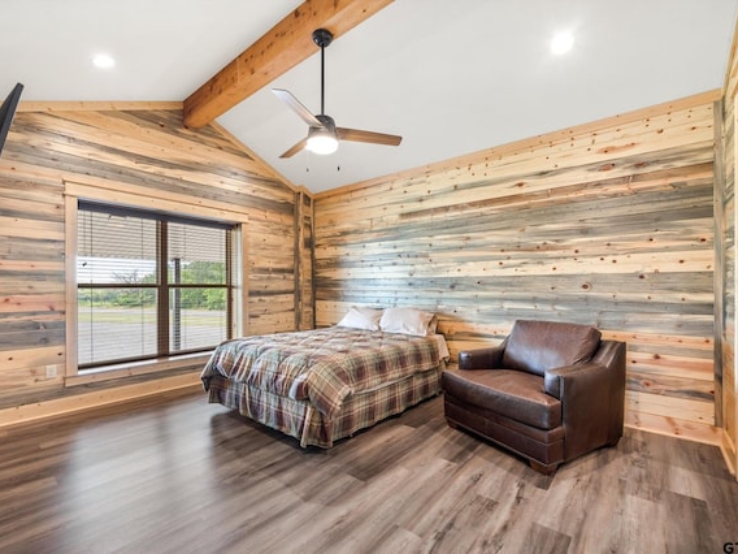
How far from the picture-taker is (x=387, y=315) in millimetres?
4414

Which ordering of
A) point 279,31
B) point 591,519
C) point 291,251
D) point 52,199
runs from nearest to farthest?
point 591,519 → point 279,31 → point 52,199 → point 291,251

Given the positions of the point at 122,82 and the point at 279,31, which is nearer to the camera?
the point at 279,31

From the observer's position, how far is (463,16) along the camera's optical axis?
2.56 m

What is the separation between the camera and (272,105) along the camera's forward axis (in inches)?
157

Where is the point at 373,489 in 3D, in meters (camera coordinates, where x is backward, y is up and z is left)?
(-2.18, -1.28, -0.03)

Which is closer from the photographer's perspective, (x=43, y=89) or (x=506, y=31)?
(x=506, y=31)

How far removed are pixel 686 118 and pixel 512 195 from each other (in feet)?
4.65

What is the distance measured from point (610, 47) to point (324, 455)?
3555 millimetres

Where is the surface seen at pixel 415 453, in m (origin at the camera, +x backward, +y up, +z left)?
(-2.64, -1.28, -0.34)

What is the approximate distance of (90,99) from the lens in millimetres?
3546

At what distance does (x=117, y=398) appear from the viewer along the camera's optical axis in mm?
3751

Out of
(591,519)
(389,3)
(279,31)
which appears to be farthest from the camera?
(279,31)

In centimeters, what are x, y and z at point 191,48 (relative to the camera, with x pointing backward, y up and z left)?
(-307, 193, 150)

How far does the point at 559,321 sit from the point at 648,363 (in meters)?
0.73

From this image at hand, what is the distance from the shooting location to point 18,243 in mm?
3194

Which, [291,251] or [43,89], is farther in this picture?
[291,251]

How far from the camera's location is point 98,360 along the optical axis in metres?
3.80

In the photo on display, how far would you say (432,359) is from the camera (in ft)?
12.5

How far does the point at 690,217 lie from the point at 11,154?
5.68m

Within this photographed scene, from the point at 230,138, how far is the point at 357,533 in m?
4.60

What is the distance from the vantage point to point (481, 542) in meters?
1.73

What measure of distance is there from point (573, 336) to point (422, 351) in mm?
1379
